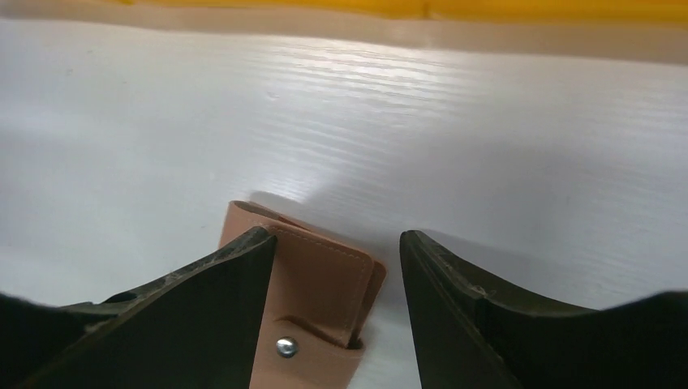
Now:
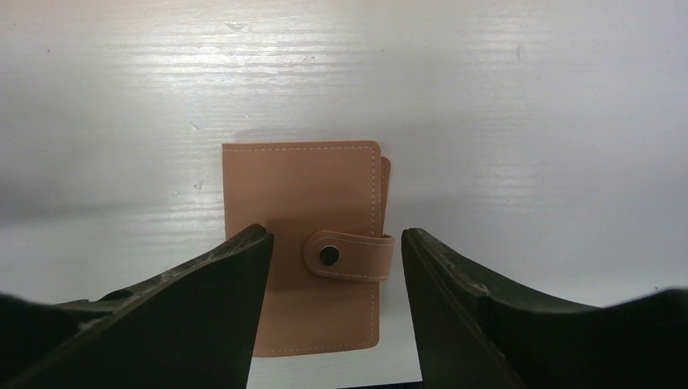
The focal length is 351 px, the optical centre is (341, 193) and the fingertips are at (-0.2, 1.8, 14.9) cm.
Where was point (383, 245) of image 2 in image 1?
[349, 358]
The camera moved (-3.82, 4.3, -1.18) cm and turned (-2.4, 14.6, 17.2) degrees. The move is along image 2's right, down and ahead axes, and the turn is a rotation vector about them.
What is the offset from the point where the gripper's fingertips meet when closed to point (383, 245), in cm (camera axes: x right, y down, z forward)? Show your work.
In image 1: (349, 358)
Lens distortion: small
Without the rotation = (349, 358) rotated by (2.4, -14.6, -17.2) degrees = (307, 346)
Parallax in y = 346 − 245 = 101 px
Pixels from centre = 346 − 193 = 153 px
Depth = (focal length × move down − pixels from centre × move ahead) ÷ parallax = (351 × 4.3 − 153 × (-1.18)) ÷ 101 = (1509.3 − (-180.54)) ÷ 101 = 1689.84 ÷ 101 = 16.7 cm
Right of the camera = (x − centre x) × depth ÷ focal length = (383 − 341) × 16.7 ÷ 351 = 2.0 cm
Down from the camera = (y − centre y) × depth ÷ focal length = (245 − 193) × 16.7 ÷ 351 = 2.5 cm
From the fingertips = (right, down, depth) − fingertips = (2.0, 2.5, 16.7) − (-0.2, 1.8, 14.9) = (2.2, 0.7, 1.8) cm
Between the fingers? maybe
